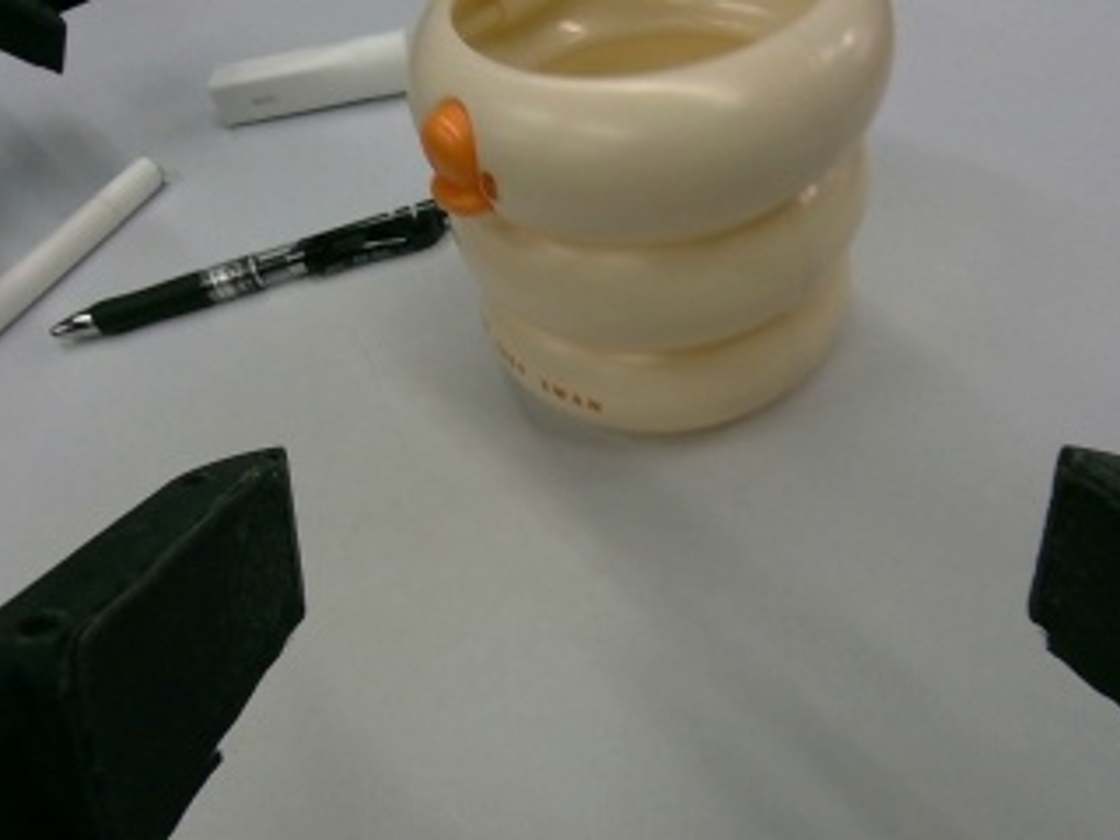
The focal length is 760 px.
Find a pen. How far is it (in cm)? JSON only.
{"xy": [400, 232], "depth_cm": 26.1}
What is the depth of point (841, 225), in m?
0.166
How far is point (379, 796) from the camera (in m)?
0.160
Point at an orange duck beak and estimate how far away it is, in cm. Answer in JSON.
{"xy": [463, 187], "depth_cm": 14.8}
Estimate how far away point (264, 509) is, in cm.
8.3
